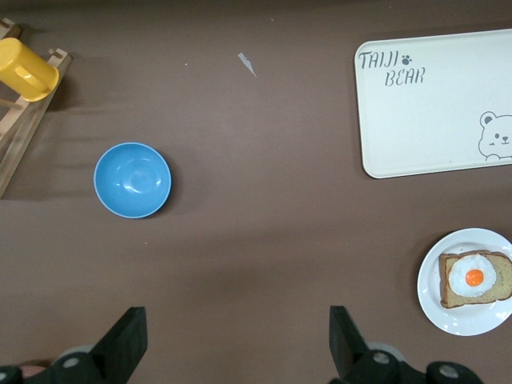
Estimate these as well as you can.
Trimming one side off the image so that the round white plate at pixel 475,319 stays in, which side goes, the left or right? Answer in JSON.
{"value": "left"}

If the robot shifts sideways to the camera's right, does it go away from or toward the blue bowl at pixel 132,174? Answer in JSON.
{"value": "away from"}

